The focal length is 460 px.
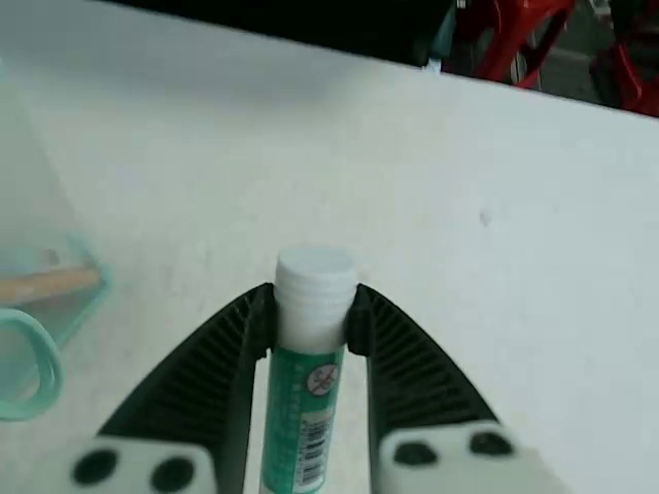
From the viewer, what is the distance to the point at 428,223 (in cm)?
41.6

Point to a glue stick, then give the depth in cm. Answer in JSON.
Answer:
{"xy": [306, 402], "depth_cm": 14.3}

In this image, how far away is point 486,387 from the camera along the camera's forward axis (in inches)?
14.16

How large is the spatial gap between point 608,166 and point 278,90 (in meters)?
0.341

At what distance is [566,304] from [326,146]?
0.831 feet

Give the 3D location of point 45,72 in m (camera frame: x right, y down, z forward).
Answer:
(-0.262, -0.155, 0.410)

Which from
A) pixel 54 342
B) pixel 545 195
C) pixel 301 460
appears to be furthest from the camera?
pixel 545 195

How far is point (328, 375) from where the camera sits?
141mm

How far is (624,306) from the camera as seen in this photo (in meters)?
0.409

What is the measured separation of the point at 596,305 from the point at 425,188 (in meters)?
0.180

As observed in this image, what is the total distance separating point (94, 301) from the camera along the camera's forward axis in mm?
346

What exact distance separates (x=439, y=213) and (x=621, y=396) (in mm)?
208

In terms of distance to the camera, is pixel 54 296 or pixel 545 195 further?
pixel 545 195

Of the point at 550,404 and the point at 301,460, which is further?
the point at 550,404

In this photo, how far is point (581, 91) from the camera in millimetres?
1531

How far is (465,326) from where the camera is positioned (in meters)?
0.380

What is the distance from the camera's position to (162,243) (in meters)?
0.371

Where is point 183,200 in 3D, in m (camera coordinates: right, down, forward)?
(-0.132, -0.039, 0.387)
